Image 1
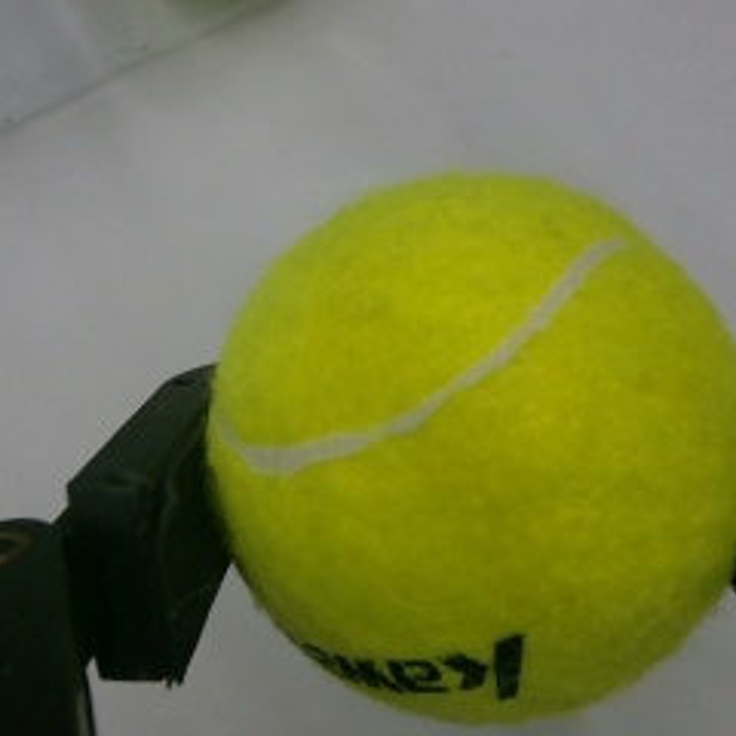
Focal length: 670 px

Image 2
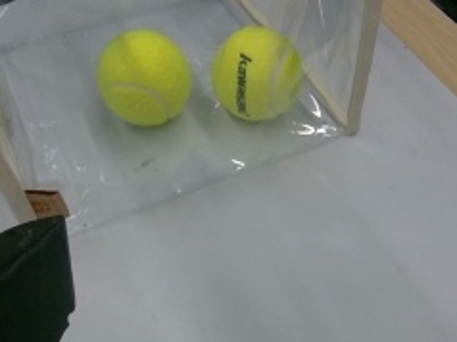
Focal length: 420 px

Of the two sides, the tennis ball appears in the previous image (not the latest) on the right.
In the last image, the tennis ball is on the left.
